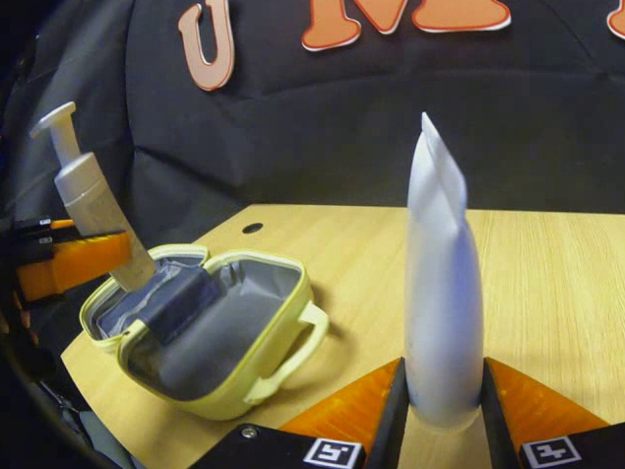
Depth estimate for point x=606, y=223, please. A rough figure will do. Tell me briefly. -> Roughly 15 inches.
Depth estimate for point x=565, y=283, please. A rough figure will do. Tell me briefly. -> Roughly 12 inches.
Depth estimate for point x=382, y=206, please. A rough figure will do. Tell me briefly. -> Roughly 25 inches.
Depth estimate for point x=517, y=137, please. A rough figure will do. Tell me briefly. -> Roughly 16 inches.
Depth estimate for point x=506, y=215, please. A rough figure will do. Tell me briefly. -> Roughly 19 inches.
